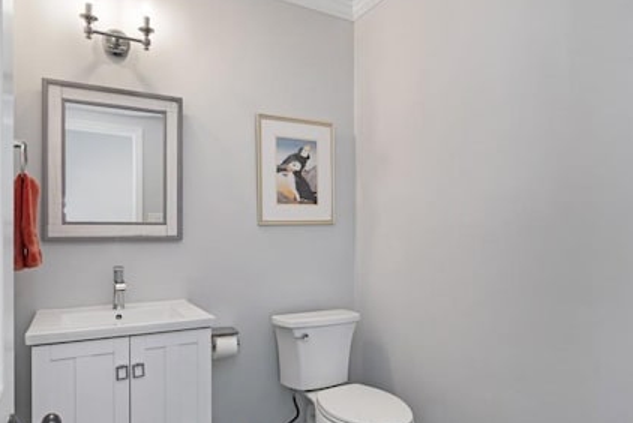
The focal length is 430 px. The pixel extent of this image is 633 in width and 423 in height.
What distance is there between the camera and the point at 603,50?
1.49m

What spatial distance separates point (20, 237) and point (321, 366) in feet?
4.87

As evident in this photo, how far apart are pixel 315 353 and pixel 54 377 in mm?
1192

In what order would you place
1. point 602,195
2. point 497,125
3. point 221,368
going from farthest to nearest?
point 221,368 > point 497,125 > point 602,195

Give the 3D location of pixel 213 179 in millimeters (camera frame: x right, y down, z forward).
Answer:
(-544, -165, 2257)

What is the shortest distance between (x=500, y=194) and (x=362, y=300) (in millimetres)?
1113

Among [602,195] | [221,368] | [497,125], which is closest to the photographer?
[602,195]

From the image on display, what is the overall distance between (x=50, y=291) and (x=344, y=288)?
5.12 feet

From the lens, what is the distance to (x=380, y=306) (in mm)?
2452

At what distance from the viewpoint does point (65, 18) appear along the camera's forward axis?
194 centimetres

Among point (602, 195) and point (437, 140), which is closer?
point (602, 195)

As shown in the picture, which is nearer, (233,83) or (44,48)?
(44,48)

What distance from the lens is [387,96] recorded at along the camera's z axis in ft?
8.08

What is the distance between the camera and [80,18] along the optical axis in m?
1.96

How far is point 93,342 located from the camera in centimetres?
152

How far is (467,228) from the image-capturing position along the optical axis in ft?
6.38

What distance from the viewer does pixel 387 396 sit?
6.52 ft

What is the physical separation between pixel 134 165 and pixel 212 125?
1.48 ft

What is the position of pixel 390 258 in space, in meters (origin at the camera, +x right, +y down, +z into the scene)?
(0.41, 0.27, 2.40)

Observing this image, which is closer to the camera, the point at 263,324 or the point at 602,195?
the point at 602,195

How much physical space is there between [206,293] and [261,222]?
19.0 inches

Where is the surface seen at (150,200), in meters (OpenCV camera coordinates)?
(-0.81, -0.05, 2.09)

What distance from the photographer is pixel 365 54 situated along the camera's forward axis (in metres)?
2.65
